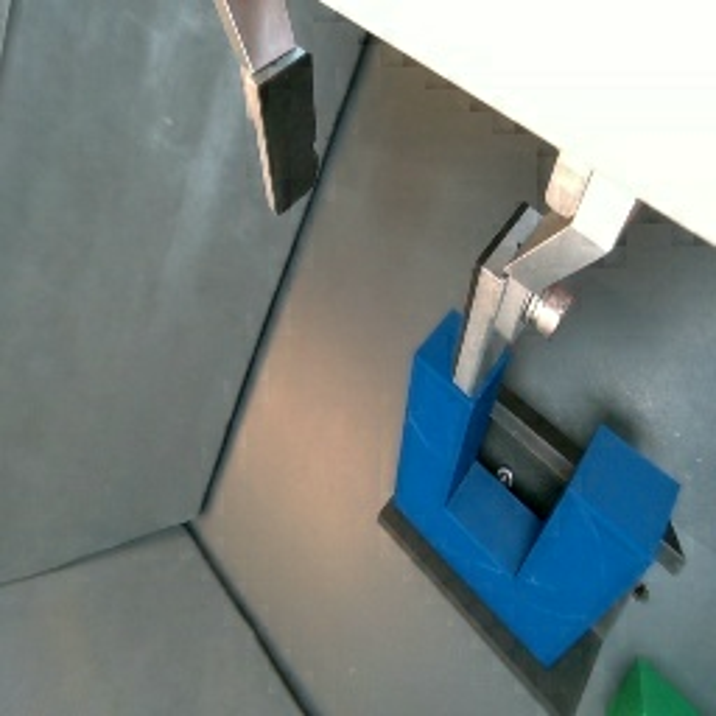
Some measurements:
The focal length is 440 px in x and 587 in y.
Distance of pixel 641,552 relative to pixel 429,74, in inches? 9.3 in
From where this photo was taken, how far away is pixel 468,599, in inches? 9.1 in
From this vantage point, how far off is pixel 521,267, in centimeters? 9.3 cm
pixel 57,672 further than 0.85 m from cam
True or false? false
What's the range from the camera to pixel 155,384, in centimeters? 34.3 cm
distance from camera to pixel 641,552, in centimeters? 14.4 cm
